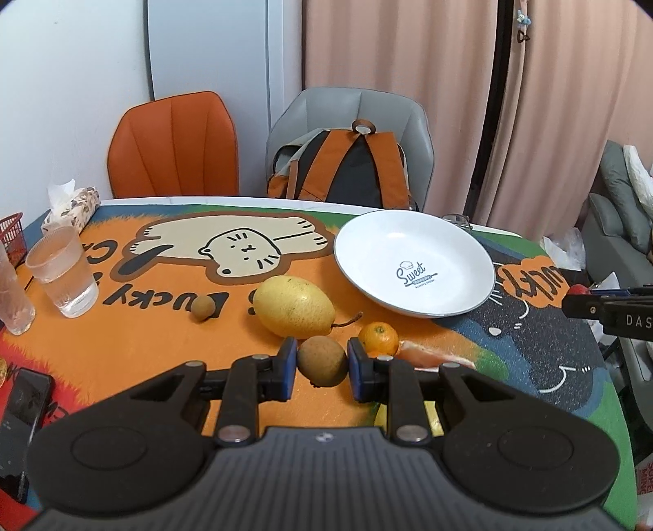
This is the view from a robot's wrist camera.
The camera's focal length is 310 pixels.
What is the depth value of the spot at pixel (149, 83)? A rough figure will do. Don't use digits.
Thirty-five inches

From where the camera sits, does the spot at pixel (560, 112) lie nearer than the spot at pixel (404, 385)? (yes/no)
No

farther from camera: the spot at pixel (565, 133) or the spot at pixel (110, 233)?
The spot at pixel (565, 133)

I want to know how far the spot at pixel (87, 203) is from the camera. A rough figure will do. Don't use digits.
Nineteen inches

Estimate depth: the spot at pixel (444, 131). A rough figure will do. Don't use digits.
Fifty-three inches

